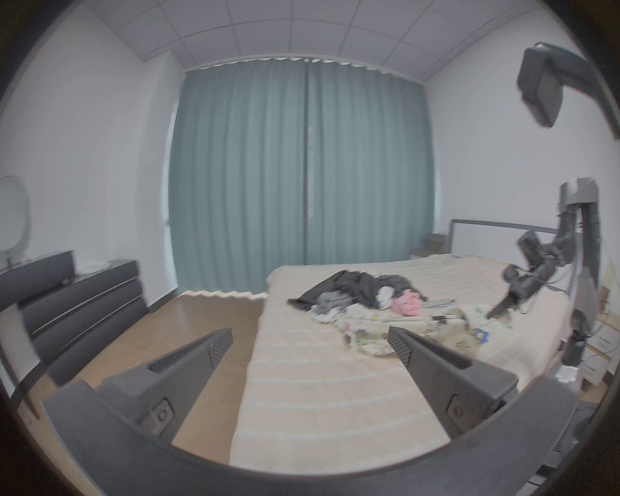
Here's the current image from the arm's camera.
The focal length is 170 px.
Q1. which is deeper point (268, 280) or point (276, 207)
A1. Point (276, 207)

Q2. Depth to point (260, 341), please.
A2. 0.55 meters

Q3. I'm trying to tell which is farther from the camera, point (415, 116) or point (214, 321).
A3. Point (415, 116)

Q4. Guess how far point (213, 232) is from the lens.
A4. 1.65 meters

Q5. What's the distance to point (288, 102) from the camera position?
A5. 1.47 meters

